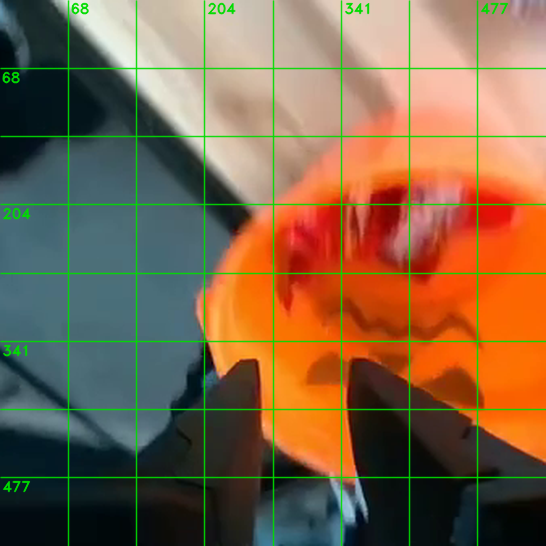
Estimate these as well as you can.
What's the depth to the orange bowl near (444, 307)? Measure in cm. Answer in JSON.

{"result_cm": 27.1}

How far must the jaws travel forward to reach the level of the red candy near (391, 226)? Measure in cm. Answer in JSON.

{"result_cm": 16.5}

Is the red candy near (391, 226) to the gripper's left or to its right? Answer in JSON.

{"result": "right"}

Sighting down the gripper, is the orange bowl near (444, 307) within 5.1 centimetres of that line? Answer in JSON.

{"result": false}

